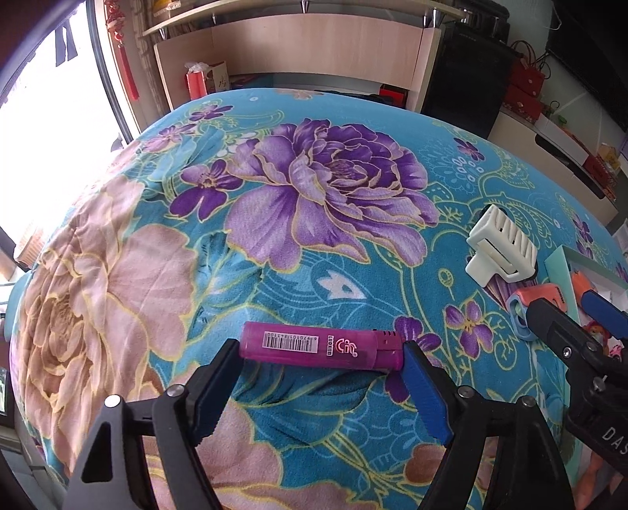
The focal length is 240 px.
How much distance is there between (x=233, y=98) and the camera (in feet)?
0.958

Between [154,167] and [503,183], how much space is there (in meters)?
0.405

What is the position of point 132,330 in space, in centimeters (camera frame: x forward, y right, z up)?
(12.3, -12.4, -3.6)

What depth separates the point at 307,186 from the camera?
0.613ft

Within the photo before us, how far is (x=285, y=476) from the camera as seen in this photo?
0.092 meters

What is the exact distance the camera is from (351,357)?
0.346 feet

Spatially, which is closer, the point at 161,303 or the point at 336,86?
the point at 161,303

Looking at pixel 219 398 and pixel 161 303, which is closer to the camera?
pixel 219 398

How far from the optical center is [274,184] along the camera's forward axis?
189mm

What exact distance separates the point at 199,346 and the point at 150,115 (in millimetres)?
1482

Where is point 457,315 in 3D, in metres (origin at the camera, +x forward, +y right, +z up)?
(0.139, 0.092, -0.026)

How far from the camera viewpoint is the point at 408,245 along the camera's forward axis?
0.163m

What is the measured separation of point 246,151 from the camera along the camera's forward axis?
0.211 meters

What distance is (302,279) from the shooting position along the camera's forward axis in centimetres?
14.7

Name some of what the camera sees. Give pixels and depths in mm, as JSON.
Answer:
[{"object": "floral cloth", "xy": [275, 275], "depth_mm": 148}, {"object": "purple lighter", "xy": [320, 350], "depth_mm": 106}]

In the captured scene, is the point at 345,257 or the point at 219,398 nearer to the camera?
the point at 219,398

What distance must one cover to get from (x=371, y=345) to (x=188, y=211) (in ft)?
0.554

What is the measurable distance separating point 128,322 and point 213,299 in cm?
6.9
